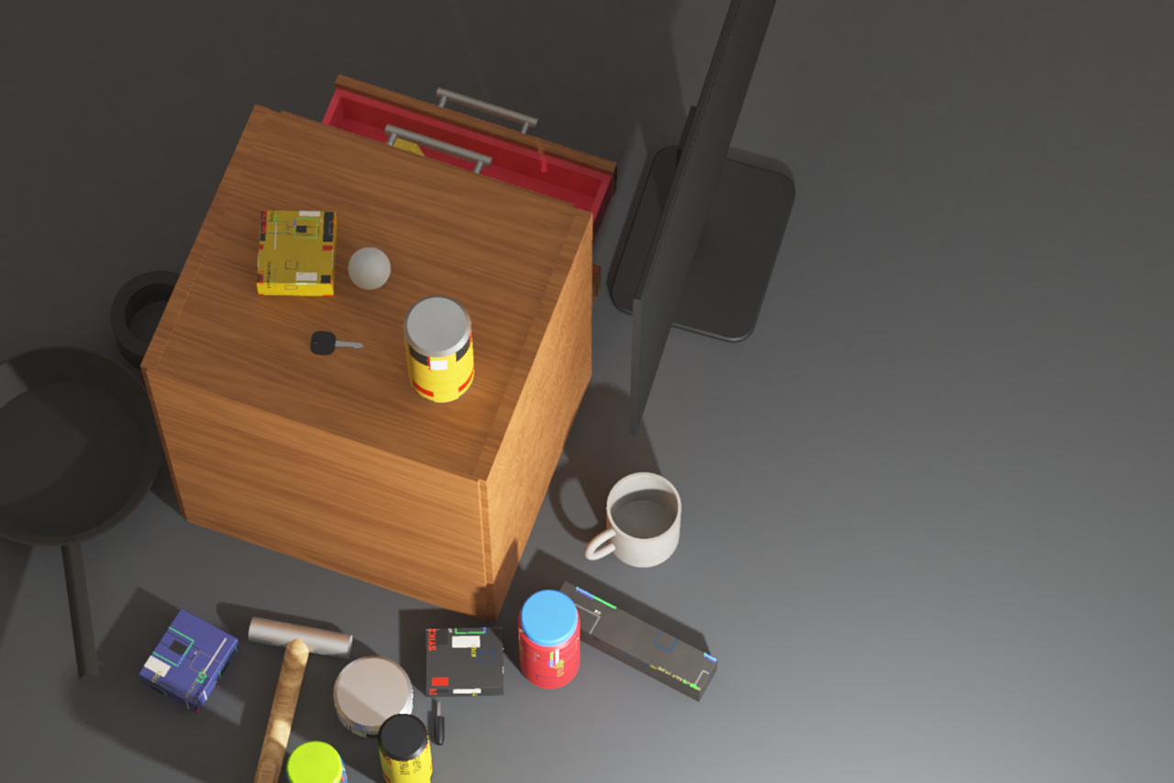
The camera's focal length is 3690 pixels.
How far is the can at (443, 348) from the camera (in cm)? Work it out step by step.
Physical span ≈ 6.4 cm
Opposite edges: (406, 351), (471, 346)
Span in pixels = √((471 - 406)² + (351 - 346)²) = 65 px
Distance from the camera = focal length × physical span / span in pixels = 3690 × 6.4 / 65 = 363.3 cm
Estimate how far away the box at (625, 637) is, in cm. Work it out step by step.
Physical span ≈ 16.2 cm
Opposite edges: (578, 613), (710, 681)
Span in pixels = √((710 - 578)² + (681 - 613)²) = 148 px
Distance from the camera = focal length × physical span / span in pixels = 3690 × 16.2 / 148 = 403.9 cm
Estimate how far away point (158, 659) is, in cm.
400.7
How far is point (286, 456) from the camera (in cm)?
379.4
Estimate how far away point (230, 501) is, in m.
3.987
